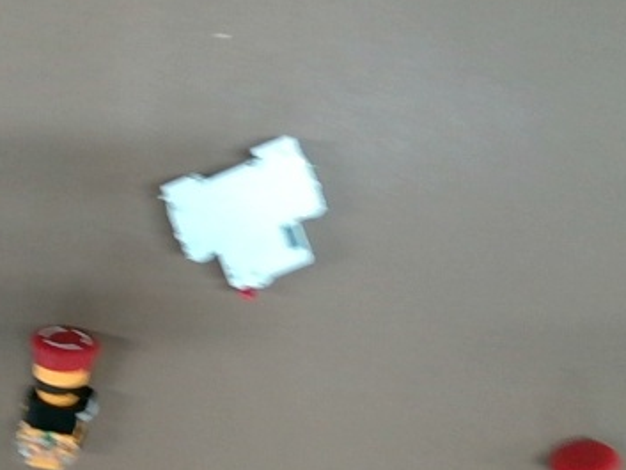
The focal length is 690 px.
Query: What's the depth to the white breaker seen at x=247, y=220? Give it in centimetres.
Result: 36.3
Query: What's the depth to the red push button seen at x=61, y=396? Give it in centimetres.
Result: 36.9
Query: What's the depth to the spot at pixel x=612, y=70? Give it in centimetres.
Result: 41.6
